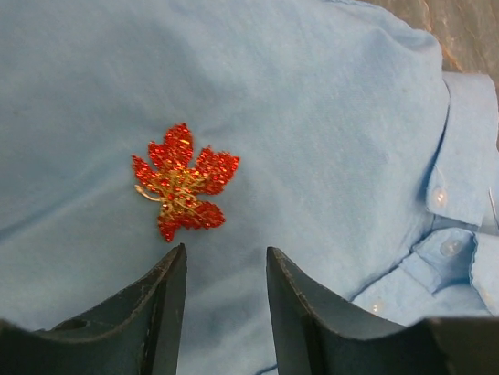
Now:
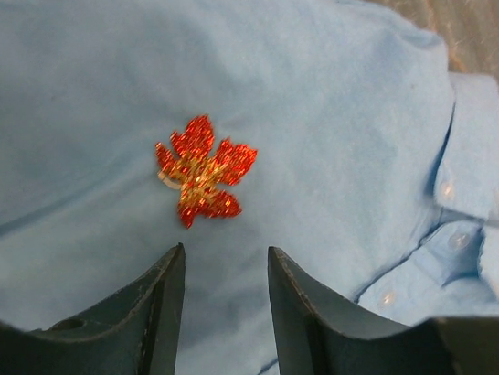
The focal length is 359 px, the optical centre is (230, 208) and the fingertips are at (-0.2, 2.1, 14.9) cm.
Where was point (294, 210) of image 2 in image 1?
[280, 218]
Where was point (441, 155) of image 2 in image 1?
[434, 160]
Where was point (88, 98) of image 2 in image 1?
[56, 110]
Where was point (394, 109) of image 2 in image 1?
[384, 114]
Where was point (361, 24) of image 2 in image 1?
[350, 24]
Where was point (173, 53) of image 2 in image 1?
[147, 61]
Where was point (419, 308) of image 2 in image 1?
[409, 316]
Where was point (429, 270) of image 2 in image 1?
[419, 277]
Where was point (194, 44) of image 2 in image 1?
[170, 50]
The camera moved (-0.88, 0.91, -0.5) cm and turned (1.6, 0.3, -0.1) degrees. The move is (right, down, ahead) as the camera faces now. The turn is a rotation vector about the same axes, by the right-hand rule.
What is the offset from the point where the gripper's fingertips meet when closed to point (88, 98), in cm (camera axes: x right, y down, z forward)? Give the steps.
Same point in image 1: (56, 110)
Lens distortion: small
Corrected for the turn = (56, 110) rotated by (-1.6, -0.3, 0.1) degrees = (55, 120)
Shift in x = 55 - 88 = -33 px
Pixels from centre = 55 - 230 = -175 px
Depth = (focal length × move right - pixels from centre × move ahead) / shift = (359 × (-0.88) - (-175) × (-0.5)) / (-33) = (-315.92 - 87.5) / (-33) = -403.42 / (-33) = 12.2 cm
Right of the camera = (x - centre x) × depth / focal length = (88 - 230) × 12.2 / 359 = -4.8 cm
Down from the camera = (y - centre y) × depth / focal length = (98 - 208) × 12.2 / 359 = -3.7 cm
From the fingertips = (right, down, depth) - fingertips = (-4.8, -3.7, 12.2) - (-0.2, 2.1, 14.9) = (-4.6, -5.8, -2.7) cm
Between the fingers? no
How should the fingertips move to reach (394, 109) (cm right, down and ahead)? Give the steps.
Same point in image 1: (384, 114)
Lens distortion: small
Corrected for the turn = (384, 114) rotated by (-1.6, -0.3, 0.1) degrees = (381, 125)
Shift in y = 125 - 109 = 16 px
Pixels from centre = 125 - 208 = -83 px
Depth = (focal length × move down - pixels from centre × move ahead) / shift = (359 × 0.91 - (-83) × (-0.5)) / 16 = (326.69 - 41.5) / 16 = 285.19 / 16 = 17.8 cm
Right of the camera = (x - centre x) × depth / focal length = (394 - 230) × 17.8 / 359 = 8.1 cm
Down from the camera = (y - centre y) × depth / focal length = (109 - 208) × 17.8 / 359 = -4.9 cm
From the fingertips = (right, down, depth) - fingertips = (8.1, -4.9, 17.8) - (-0.2, 2.1, 14.9) = (8.3, -7.0, 2.9) cm
Between the fingers? no
